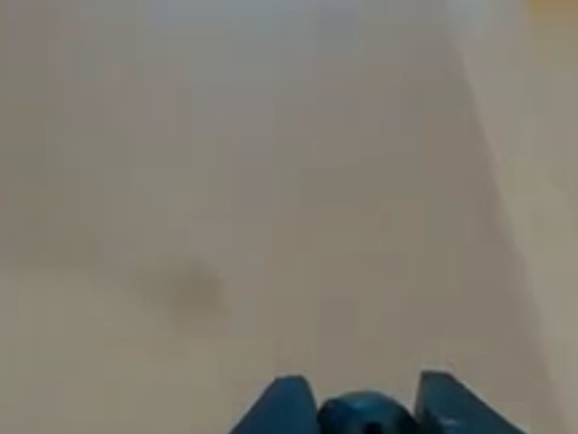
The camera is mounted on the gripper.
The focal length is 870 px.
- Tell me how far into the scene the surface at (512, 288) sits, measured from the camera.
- From the lens, the surface at (512, 288) is about 13.9 centimetres away.
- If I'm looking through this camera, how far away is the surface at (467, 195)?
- From the lens, the surface at (467, 195) is about 15.1 centimetres away.
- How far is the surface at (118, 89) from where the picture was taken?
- The surface at (118, 89) is at a depth of 16.3 centimetres.
